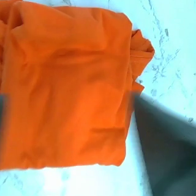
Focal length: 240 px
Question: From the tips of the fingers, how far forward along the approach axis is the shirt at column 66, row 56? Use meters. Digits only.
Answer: 0.136

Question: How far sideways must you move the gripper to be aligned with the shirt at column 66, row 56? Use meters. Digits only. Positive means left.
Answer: +0.002

